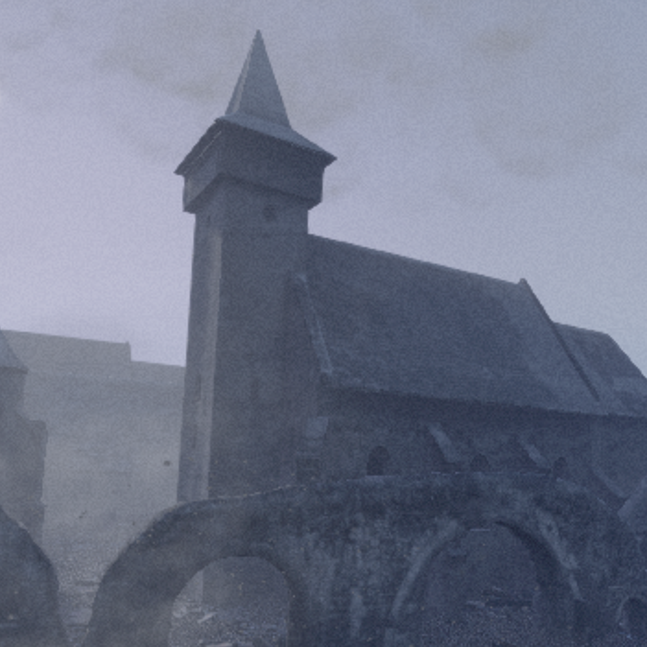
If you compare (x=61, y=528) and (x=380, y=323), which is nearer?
(x=380, y=323)

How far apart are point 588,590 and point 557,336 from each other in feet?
42.8

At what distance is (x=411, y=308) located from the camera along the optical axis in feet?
75.0

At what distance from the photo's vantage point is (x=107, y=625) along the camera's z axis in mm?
10638

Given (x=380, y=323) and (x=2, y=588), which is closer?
(x=2, y=588)

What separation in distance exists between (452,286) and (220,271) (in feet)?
35.2

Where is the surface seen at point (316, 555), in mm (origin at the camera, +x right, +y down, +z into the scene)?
(-167, 5234, 12599)

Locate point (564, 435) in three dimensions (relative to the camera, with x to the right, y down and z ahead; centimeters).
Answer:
(952, 452, 2281)

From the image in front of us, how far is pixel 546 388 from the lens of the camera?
23.2 m

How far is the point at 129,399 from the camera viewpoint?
4132cm

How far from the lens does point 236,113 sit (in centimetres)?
2116

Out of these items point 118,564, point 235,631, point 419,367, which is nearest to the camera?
point 118,564

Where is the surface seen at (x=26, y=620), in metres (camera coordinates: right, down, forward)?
(-5.92, 5.92, 10.99)

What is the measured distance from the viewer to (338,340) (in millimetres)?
19393

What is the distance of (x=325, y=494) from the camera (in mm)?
13004

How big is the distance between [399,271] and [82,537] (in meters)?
19.2

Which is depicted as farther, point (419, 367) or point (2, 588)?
point (419, 367)

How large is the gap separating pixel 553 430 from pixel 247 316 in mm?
12599

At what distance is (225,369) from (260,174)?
663cm

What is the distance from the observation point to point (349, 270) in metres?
22.8

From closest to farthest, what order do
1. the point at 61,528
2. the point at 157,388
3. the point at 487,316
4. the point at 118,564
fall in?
the point at 118,564 → the point at 487,316 → the point at 61,528 → the point at 157,388

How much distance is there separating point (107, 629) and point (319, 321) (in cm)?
1151

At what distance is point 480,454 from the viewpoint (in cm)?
2065
